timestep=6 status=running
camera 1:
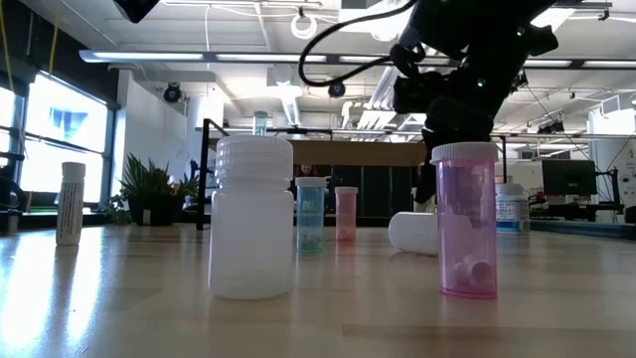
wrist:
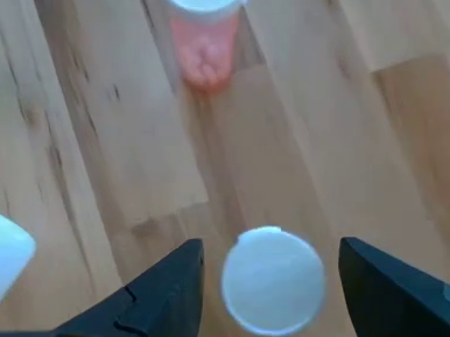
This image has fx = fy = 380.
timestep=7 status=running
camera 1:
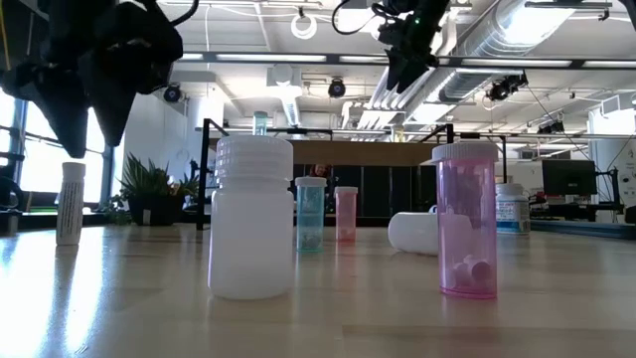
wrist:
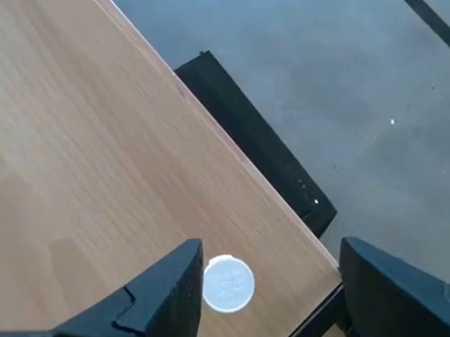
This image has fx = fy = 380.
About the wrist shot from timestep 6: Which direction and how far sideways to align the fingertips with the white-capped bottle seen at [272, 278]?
0.3cm left.
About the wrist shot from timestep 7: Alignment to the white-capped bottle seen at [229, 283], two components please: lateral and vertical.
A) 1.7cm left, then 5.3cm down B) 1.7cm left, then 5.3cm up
A
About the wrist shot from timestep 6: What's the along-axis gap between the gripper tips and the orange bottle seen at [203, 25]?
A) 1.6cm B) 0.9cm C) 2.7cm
C
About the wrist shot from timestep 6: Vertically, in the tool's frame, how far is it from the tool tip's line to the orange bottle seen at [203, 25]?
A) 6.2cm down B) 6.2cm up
B
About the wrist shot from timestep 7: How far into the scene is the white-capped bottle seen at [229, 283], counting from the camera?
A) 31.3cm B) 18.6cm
B
